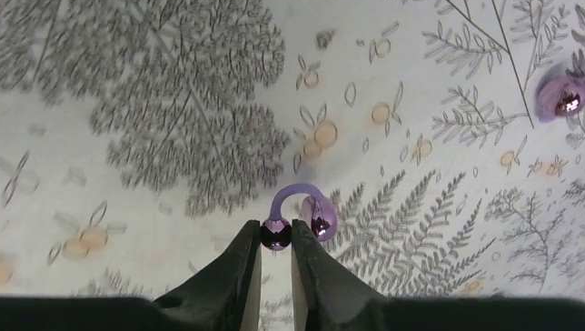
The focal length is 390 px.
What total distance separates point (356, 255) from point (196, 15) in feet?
0.456

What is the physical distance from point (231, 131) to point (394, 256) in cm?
12.6

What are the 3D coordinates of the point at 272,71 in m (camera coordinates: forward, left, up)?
(0.133, 0.007, 0.031)

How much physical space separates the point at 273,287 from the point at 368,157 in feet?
0.264

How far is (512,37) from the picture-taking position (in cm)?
16.2

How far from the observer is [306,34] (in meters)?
0.130

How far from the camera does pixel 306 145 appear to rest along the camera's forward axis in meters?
0.154

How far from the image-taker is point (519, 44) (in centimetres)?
16.5

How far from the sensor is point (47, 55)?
106 millimetres

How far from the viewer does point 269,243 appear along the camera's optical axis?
144 millimetres

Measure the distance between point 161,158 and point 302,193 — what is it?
0.059 metres

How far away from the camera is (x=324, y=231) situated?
16.0cm

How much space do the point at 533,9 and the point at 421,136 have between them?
6.4 centimetres

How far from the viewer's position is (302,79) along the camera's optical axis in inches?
5.45

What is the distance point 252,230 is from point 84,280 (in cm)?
7.8

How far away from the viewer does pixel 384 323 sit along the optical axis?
32 millimetres

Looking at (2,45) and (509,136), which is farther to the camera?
(509,136)

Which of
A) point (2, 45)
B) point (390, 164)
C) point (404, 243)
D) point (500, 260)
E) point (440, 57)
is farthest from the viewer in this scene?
point (500, 260)

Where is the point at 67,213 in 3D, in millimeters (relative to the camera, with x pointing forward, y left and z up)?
(133, 79, -17)

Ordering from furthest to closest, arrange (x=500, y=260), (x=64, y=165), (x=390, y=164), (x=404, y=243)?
(x=500, y=260), (x=404, y=243), (x=390, y=164), (x=64, y=165)

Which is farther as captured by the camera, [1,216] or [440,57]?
[440,57]

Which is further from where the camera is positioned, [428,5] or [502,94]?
[502,94]

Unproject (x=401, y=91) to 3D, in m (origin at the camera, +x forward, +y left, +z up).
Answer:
(0.157, -0.043, 0.029)
